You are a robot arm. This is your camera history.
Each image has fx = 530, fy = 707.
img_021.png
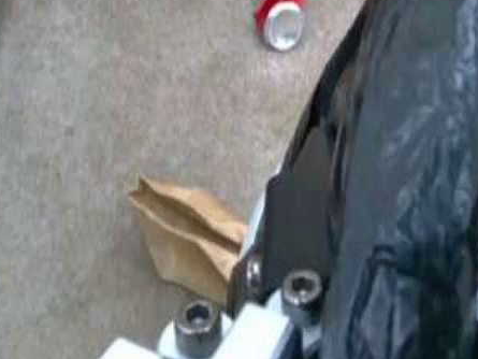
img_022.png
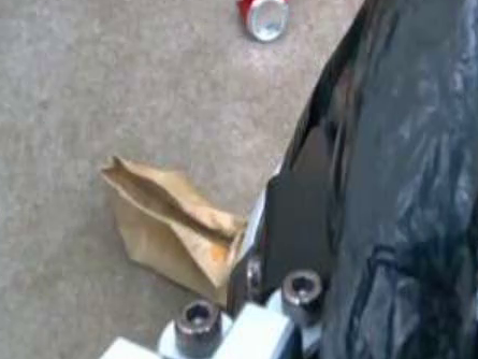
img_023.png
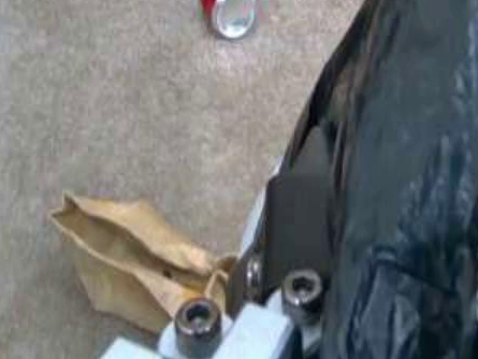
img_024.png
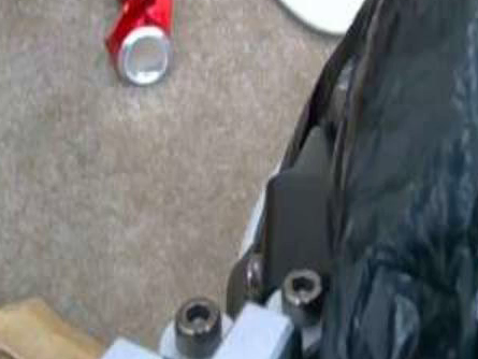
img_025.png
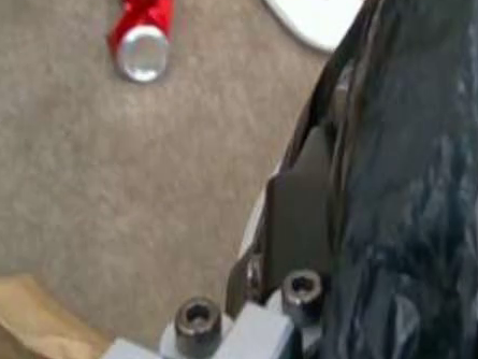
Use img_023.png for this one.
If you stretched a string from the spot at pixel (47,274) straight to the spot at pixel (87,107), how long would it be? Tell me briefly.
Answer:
My estimate is 144 millimetres.
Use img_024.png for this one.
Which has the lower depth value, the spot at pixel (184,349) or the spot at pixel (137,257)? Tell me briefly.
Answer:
Going with the spot at pixel (184,349).
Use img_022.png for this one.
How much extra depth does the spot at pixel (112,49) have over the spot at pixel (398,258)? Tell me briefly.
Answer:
592 millimetres more distance.
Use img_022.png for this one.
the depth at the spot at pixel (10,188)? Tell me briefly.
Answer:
Somewhere near 579 millimetres.
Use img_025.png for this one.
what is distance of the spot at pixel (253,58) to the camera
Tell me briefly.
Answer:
Looks like 614 millimetres.
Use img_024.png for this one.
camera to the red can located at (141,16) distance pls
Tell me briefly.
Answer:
It's roughly 548 millimetres from the lens.
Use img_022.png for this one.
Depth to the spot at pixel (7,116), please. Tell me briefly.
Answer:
I'd estimate 616 millimetres.
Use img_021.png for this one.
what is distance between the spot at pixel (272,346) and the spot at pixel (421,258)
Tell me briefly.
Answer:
My estimate is 27 millimetres.
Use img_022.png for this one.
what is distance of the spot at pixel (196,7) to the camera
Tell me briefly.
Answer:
706 millimetres, roughly.
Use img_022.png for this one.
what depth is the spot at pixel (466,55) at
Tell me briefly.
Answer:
It's about 75 millimetres away.
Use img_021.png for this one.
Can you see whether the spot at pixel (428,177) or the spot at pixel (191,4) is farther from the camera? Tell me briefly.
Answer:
The spot at pixel (191,4) lies farther out.
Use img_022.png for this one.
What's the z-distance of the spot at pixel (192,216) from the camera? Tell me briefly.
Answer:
It's about 523 millimetres away.
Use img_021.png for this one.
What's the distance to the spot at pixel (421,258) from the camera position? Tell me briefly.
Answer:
Close to 75 millimetres.
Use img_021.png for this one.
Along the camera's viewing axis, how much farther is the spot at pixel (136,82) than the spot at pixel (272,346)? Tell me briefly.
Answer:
Estimated 582 millimetres.
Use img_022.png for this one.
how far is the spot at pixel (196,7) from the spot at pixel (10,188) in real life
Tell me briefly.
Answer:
My estimate is 287 millimetres.
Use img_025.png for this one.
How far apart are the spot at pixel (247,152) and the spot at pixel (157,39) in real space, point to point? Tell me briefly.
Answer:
It's about 128 millimetres.
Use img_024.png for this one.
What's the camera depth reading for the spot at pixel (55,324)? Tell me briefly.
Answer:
About 442 millimetres from the camera.
